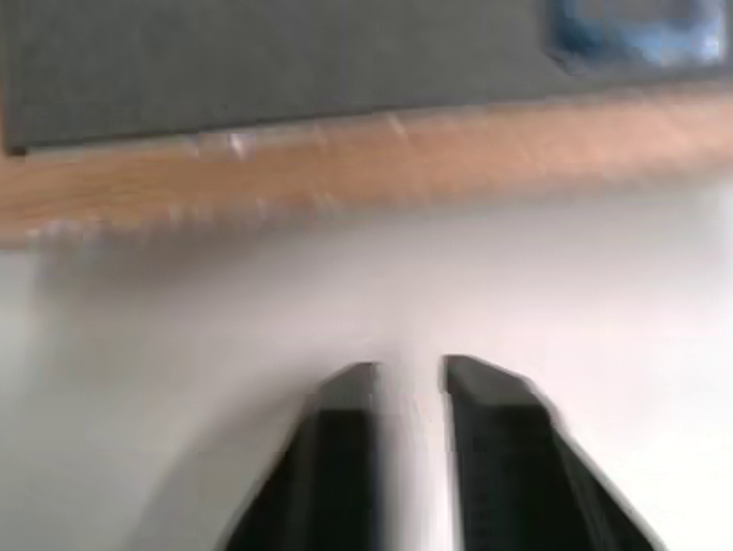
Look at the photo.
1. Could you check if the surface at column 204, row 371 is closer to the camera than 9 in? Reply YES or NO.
YES
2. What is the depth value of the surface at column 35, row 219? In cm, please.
approximately 9.0 cm
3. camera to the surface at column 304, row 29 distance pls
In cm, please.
approximately 9.5 cm
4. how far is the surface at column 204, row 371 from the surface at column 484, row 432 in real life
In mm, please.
approximately 56 mm
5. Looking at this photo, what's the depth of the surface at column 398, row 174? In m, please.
approximately 0.091 m
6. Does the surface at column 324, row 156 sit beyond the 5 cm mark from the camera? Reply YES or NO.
YES
